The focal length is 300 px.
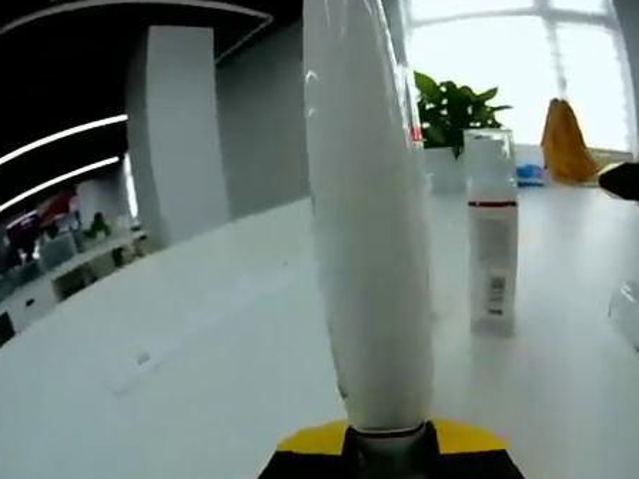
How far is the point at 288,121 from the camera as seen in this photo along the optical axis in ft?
9.531

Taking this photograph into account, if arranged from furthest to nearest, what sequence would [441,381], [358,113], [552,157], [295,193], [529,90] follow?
[295,193] > [529,90] > [552,157] > [441,381] > [358,113]

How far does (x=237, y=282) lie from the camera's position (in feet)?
1.183

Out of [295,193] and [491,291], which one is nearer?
[491,291]

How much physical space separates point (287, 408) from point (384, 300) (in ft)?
0.348

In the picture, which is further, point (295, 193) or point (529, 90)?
point (295, 193)

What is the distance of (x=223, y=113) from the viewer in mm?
3467

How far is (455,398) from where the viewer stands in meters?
0.120

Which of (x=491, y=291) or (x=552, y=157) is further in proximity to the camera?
(x=552, y=157)

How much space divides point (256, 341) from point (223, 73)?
158.62 inches

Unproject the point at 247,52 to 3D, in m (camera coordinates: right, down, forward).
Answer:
(-0.961, -2.223, 3.026)

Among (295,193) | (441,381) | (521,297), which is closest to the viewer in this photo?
(441,381)

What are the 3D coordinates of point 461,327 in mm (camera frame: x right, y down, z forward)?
(92, 56, 176)

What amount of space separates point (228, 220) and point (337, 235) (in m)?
2.786

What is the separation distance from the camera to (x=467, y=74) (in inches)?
73.40

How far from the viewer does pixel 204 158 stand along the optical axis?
2.490 meters

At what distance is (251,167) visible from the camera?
3.369m

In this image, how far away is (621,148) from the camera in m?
1.259

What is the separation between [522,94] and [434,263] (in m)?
2.179

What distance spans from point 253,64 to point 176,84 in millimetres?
1143

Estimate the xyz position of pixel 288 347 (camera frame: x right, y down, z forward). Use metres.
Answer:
(-0.023, 0.073, 0.199)

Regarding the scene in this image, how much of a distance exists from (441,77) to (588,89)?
1.142 metres

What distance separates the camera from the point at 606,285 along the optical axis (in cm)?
16.8
